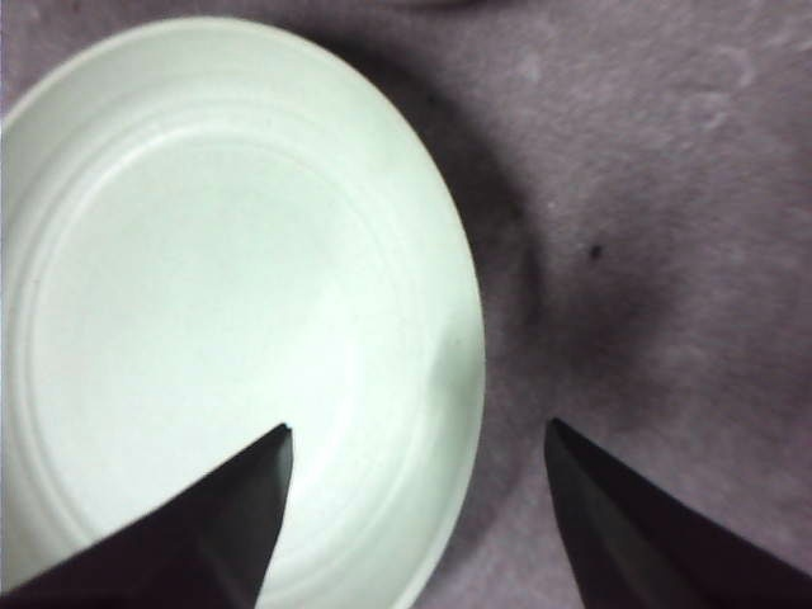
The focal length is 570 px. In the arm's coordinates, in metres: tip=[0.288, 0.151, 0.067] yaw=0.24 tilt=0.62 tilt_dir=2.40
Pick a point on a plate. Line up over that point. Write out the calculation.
Plate: at (242, 292)
Going straight down, the gripper lands at: (453, 431)
Offset right in the image ≈ -0.075 m
Offset up in the image ≈ 0.040 m
Image right, in the arm's axes = (cos(yaw), sin(yaw)) = (cos(0.24), sin(0.24)) = (0.971, 0.238)
Image up, in the arm's axes = (-sin(yaw), cos(yaw)) = (-0.238, 0.971)
Move = offset right · image right + offset up · image up = -0.075 · (0.971, 0.238) + 0.040 · (-0.238, 0.971) = (-0.082, 0.021) m
Goal = tip + move = (0.288, 0.151) + (-0.082, 0.021) = (0.206, 0.172) m
Length of the move = √((-0.082)² + 0.021²) = 0.085 m
Lined up to begin with (within 0.02 m)? 0.085 ≥ 0.02, so no
